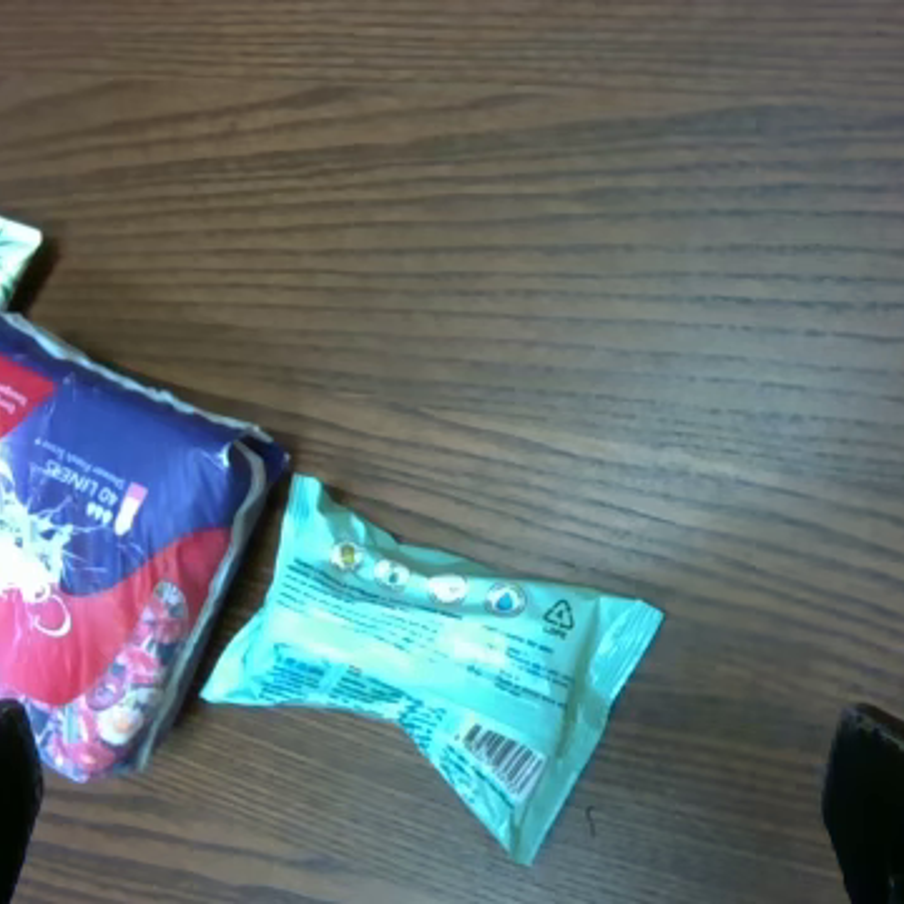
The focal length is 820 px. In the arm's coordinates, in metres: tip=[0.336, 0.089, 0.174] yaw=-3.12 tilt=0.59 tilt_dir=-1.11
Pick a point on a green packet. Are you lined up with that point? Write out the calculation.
Green packet: at (398, 636)
Spot straight below the gripper: (572, 615)
Offset right in the picture ~ -0.053 m
Offset up in the picture ~ -0.007 m
Picture right, in the arm's axes = (cos(yaw), sin(yaw)) = (cos(-3.12), sin(-3.12)) = (-1.000, -0.022)
Picture up, in the arm's axes = (-sin(yaw), cos(yaw)) = (0.022, -1.000)
Move = offset right * picture right + offset up * picture up = -0.053 * (-1.000, -0.022) + (-0.007) * (0.022, -1.000) = (0.053, 0.008) m
Goal = tip + move = (0.336, 0.089) + (0.053, 0.008) = (0.389, 0.097) m
Length of the move = sqrt(0.053**2 + 0.008**2) = 0.054 m
Lined up (within 0.02 m)? 0.054 >= 0.02, so no
